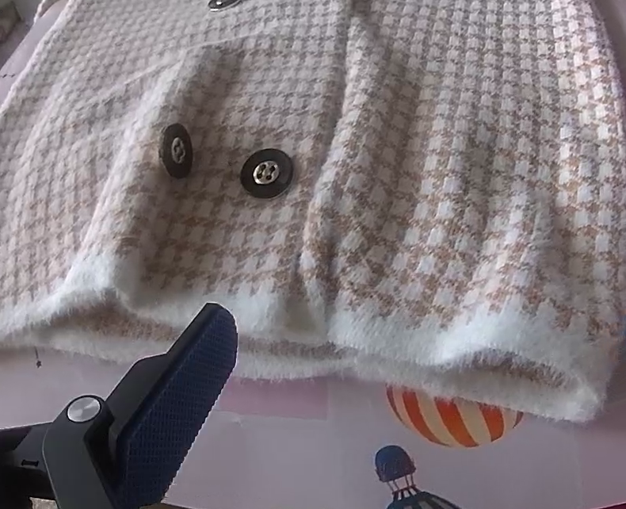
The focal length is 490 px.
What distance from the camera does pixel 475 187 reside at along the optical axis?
0.225 metres

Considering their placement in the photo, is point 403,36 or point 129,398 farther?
point 403,36

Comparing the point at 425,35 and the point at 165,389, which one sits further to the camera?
the point at 425,35

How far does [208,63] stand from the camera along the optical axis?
11.51 inches

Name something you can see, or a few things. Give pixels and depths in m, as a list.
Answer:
- cardigan (437,93): 0.257 m

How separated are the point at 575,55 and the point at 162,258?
26.0cm

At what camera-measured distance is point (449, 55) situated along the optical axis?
0.272m

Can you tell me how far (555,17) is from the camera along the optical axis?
0.261 meters

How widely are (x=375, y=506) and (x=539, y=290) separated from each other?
110 millimetres

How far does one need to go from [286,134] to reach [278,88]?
0.126 ft

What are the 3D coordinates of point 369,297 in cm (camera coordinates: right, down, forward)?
(2.4, 1.8, 20.7)

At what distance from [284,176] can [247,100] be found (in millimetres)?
64

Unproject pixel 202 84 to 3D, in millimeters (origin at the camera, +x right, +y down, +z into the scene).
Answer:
(-71, -99, 280)

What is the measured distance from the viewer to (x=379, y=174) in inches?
9.29

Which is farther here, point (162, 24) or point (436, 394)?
point (162, 24)

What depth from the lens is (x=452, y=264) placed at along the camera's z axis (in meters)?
0.209

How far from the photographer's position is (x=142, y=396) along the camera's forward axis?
85 millimetres

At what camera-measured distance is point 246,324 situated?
0.208 m
